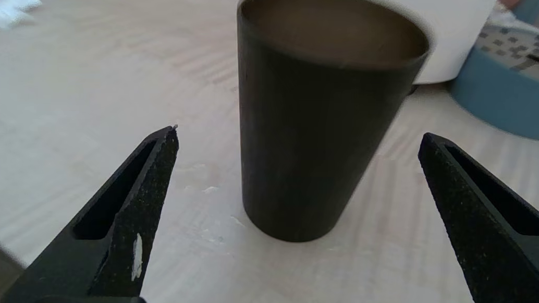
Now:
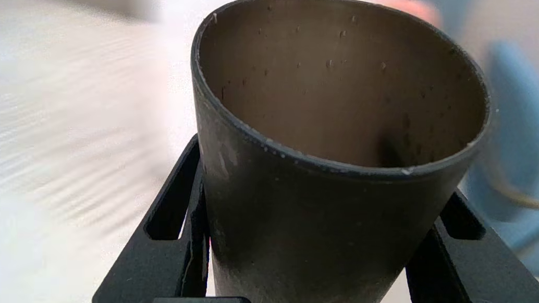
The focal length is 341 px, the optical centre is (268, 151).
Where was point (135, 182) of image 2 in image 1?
hidden
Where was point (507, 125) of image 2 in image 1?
out of view
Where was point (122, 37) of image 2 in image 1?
out of view
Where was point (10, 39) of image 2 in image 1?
out of view
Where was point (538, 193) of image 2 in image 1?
out of view
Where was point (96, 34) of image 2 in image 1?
out of view
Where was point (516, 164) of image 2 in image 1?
out of view
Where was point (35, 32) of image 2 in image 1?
out of view
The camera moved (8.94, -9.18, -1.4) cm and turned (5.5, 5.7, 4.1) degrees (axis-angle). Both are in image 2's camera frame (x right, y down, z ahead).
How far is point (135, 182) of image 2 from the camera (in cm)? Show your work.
Match in image 1: hidden, so can't triangulate
Depth ~ 38.0 cm
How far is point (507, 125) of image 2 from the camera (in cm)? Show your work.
Match in image 1: out of view, so can't triangulate
Depth ~ 78.6 cm
